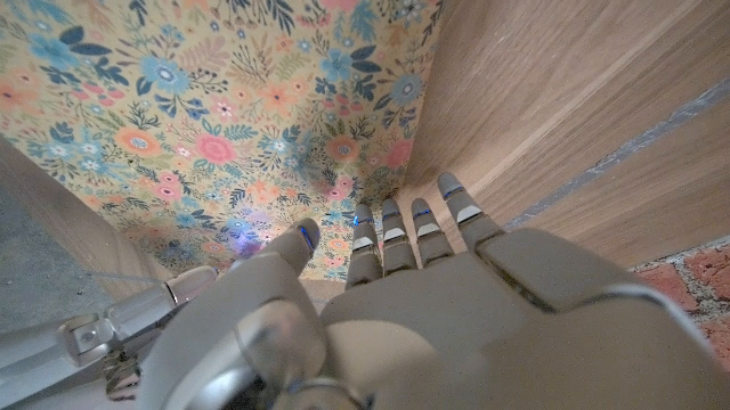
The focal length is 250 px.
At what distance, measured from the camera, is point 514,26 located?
12.9 cm

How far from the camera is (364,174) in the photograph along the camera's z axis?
174mm

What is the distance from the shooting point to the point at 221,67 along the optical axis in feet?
0.388

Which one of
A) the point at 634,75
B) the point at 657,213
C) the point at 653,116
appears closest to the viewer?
the point at 634,75

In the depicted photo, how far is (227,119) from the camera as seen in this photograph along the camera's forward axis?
13.8 centimetres

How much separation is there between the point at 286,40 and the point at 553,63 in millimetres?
146

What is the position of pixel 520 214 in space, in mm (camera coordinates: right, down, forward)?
(166, 3, 261)

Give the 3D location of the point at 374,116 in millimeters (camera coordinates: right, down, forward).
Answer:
(9, -49, 143)

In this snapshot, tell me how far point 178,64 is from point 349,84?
7.7cm

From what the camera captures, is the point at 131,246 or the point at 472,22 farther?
the point at 131,246

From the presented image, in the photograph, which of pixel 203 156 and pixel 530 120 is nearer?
pixel 203 156

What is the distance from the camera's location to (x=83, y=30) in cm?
9.8

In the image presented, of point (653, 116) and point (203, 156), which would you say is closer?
point (203, 156)

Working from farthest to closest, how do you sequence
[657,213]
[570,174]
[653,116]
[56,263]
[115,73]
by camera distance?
[56,263] → [657,213] → [570,174] → [653,116] → [115,73]

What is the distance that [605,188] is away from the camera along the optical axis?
23.2cm

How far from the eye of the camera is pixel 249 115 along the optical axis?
13.7 centimetres

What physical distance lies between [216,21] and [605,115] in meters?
0.234

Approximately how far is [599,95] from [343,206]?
17.9 centimetres

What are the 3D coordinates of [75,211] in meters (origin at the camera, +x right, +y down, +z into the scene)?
(-0.270, 0.000, 0.242)

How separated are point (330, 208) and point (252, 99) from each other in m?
0.090

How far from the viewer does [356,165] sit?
169mm

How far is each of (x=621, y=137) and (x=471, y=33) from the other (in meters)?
0.149

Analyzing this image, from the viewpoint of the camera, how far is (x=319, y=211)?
19.8 centimetres
